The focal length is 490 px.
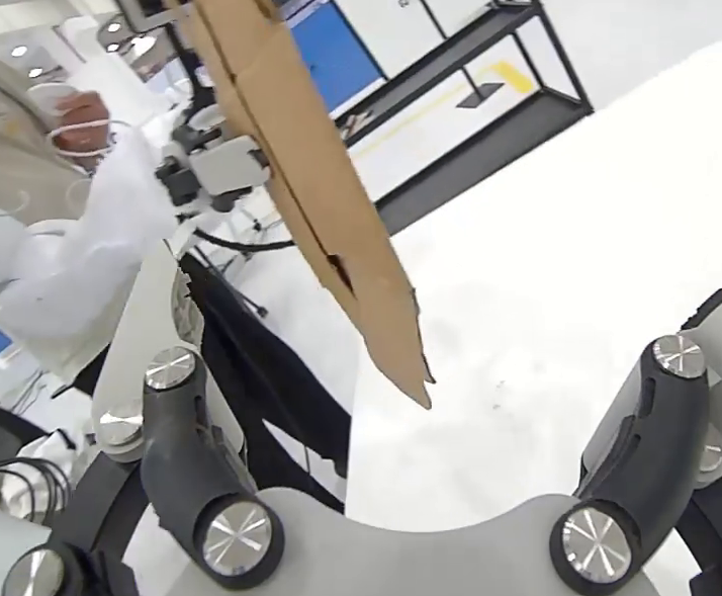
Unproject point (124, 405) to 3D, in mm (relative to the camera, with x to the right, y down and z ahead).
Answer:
(-42, 18, 97)

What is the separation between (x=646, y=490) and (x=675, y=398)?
1.7 cm

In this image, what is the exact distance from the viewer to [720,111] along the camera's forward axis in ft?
1.398

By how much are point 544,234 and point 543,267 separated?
5.0 centimetres

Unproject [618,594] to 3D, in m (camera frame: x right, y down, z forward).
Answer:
(0.028, 0.034, 0.056)

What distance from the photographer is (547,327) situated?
1.366ft

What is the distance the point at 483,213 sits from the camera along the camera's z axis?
1.990 ft

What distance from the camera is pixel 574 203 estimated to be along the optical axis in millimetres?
497

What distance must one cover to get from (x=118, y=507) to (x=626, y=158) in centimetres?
54.2

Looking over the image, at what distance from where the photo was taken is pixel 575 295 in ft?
1.362

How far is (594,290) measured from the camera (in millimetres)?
404

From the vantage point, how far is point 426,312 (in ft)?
1.794

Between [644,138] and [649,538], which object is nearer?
[649,538]

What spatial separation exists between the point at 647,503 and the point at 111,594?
2.96 inches

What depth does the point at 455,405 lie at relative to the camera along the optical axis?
17.04 inches

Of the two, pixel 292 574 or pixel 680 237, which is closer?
pixel 292 574

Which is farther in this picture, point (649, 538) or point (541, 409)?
point (541, 409)

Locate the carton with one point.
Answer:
(272, 115)
